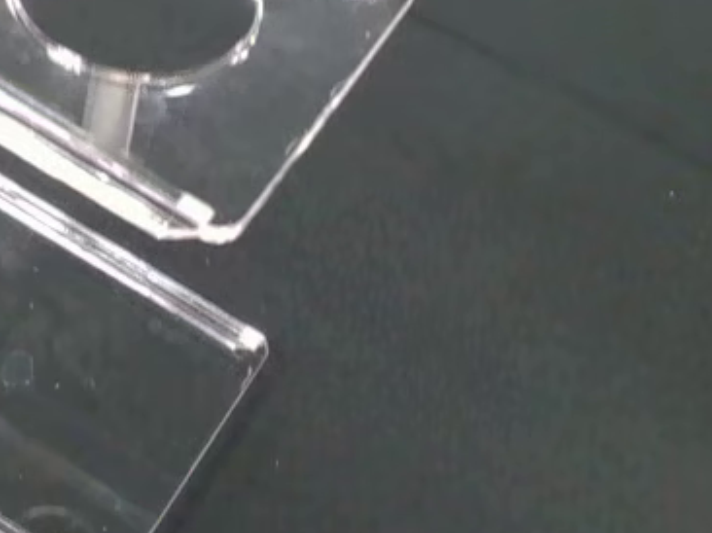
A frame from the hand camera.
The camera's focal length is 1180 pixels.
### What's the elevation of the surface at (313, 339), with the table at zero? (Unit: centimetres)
0.0cm

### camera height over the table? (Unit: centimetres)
35.0cm

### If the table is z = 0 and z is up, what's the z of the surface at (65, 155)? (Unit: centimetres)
18.1cm

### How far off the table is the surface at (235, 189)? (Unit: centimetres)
18.6cm

